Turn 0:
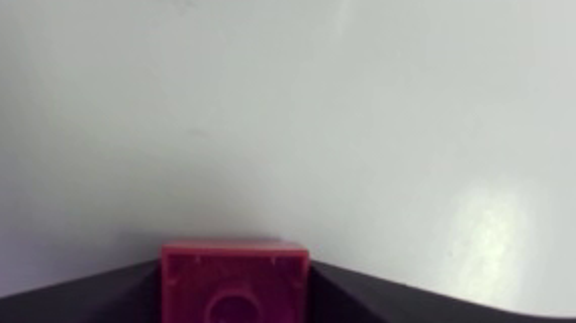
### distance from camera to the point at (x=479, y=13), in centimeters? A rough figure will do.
13

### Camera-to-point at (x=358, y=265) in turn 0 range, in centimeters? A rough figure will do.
12

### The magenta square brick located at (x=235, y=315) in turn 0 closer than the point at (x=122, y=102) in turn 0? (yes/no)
Yes.

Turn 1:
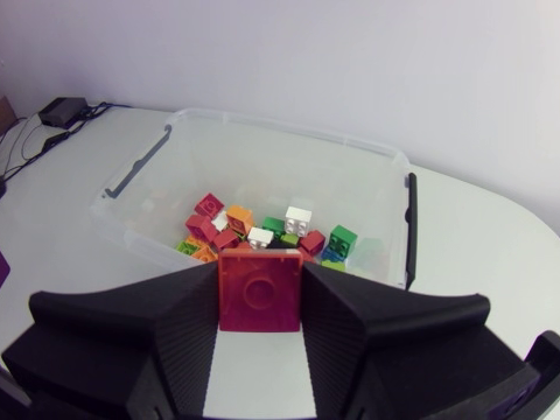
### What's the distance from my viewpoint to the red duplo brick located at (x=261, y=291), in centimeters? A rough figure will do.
9

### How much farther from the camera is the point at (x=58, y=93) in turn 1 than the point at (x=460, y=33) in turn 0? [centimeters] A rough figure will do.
62

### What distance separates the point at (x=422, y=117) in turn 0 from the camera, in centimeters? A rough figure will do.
13

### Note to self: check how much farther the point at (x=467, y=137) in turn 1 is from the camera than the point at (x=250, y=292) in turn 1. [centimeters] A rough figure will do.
33

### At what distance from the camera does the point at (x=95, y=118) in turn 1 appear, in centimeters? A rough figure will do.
65

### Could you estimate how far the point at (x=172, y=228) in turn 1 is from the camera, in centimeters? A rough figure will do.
34

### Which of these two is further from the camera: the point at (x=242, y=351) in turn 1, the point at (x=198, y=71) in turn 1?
point at (x=198, y=71) in turn 1

